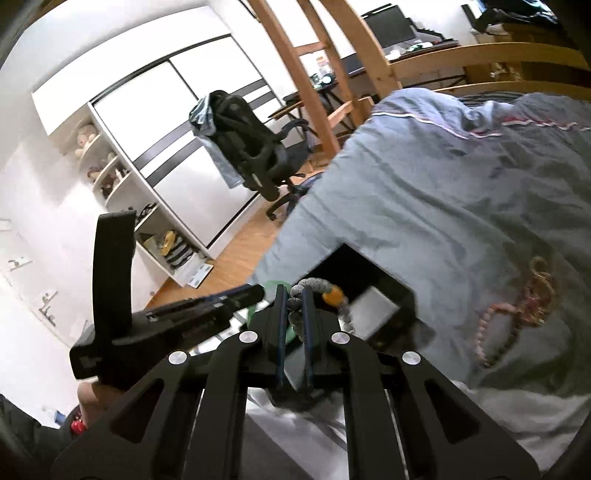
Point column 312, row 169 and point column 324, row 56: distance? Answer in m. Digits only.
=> 1.18
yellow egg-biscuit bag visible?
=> no
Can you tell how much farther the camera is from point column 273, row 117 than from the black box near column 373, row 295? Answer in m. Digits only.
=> 1.61
